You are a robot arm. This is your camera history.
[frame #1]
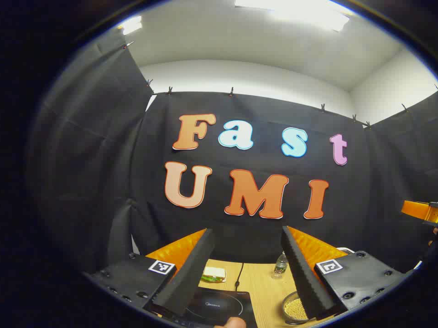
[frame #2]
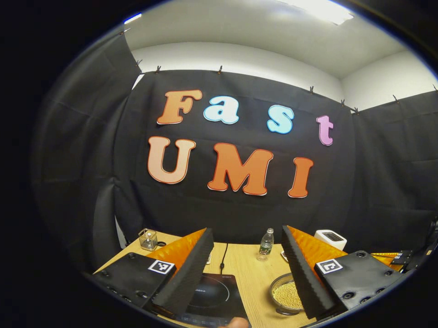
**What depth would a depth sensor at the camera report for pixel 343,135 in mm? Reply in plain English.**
Somewhere near 805 mm.

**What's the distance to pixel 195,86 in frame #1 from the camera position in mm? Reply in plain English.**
1518 mm, roughly.

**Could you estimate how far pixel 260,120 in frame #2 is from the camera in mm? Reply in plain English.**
871 mm from the camera.

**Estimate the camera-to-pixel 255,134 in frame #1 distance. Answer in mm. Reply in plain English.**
Around 904 mm.

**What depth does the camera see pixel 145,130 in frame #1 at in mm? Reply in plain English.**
I'd estimate 1003 mm.

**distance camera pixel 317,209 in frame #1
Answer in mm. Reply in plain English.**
It's about 720 mm away.

